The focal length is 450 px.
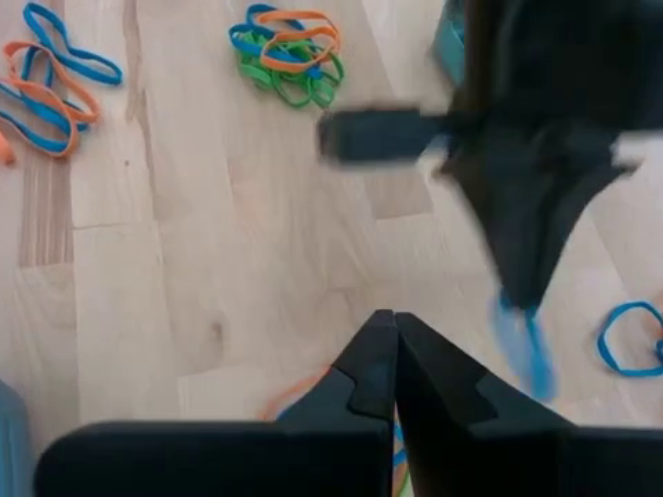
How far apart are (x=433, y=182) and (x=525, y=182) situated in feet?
0.523

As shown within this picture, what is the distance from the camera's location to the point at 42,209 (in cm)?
27.0

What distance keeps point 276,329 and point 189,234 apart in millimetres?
80

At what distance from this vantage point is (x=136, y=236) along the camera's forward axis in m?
0.275

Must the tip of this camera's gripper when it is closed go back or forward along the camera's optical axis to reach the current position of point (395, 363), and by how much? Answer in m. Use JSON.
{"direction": "back", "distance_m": 0.031}

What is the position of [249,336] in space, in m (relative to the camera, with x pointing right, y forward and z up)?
(-0.048, 0.264, -0.051)

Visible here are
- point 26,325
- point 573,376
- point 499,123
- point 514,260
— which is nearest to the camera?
point 499,123

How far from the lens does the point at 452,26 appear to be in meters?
0.356

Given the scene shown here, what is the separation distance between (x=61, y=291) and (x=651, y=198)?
1.499 ft

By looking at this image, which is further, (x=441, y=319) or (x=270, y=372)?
(x=441, y=319)

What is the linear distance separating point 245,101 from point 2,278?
0.187 metres

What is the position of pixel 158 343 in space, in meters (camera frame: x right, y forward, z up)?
(-0.096, 0.253, -0.053)

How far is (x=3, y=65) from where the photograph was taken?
0.302m

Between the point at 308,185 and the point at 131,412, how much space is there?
17.4cm

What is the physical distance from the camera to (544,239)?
0.632ft

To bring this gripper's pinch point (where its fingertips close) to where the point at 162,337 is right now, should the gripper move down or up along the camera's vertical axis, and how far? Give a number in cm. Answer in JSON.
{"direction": "down", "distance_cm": 3.1}

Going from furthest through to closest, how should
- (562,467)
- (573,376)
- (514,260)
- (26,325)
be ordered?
(573,376), (26,325), (514,260), (562,467)

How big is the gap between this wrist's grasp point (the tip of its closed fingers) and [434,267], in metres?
0.208

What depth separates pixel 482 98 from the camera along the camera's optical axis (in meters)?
0.174

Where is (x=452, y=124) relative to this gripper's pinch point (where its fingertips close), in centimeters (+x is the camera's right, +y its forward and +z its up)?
(3.1, 6.5, 6.8)

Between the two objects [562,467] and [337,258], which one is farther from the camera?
[337,258]

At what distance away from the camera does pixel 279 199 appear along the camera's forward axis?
305 mm

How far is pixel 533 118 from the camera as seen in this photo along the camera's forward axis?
0.540 feet

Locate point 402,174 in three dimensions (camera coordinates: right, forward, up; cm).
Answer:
(5.4, 33.4, 5.5)

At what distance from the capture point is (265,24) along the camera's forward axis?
1.194 ft

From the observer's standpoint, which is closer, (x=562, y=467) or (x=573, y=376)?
(x=562, y=467)

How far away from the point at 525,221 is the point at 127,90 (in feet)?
0.898
